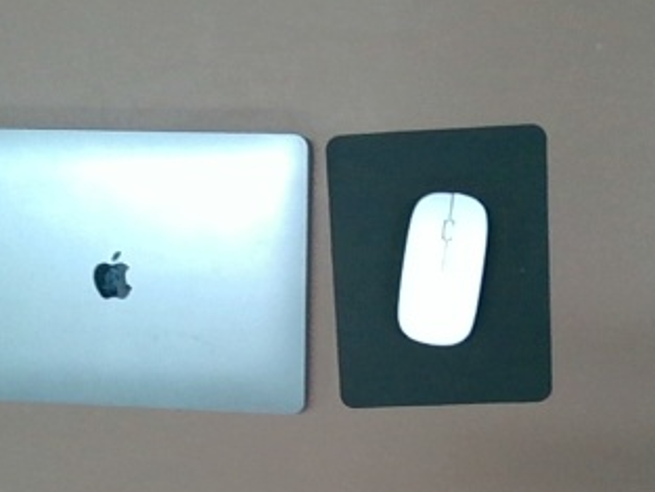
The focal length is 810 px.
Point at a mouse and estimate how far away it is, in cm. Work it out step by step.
Position in the image: (448, 227)
Edge pixels: (431, 343), (453, 194)
Span in pixels = √((453 - 431)² + (343 - 194)²) = 151 px
Actual span ≈ 11.2 cm
Distance from the camera = focal length · actual span / span in pixels = 810 · 11.2 / 151 = 60.1 cm
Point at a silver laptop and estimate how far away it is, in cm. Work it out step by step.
Position in the image: (122, 269)
Edge pixels: (108, 402), (114, 132)
Span in pixels = √((114 - 108)² + (402 - 132)²) = 270 px
Actual span ≈ 20.8 cm
Distance from the camera = focal length · actual span / span in pixels = 810 · 20.8 / 270 = 62.4 cm
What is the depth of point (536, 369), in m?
0.627
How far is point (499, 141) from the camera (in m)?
0.601
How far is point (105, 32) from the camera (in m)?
0.604
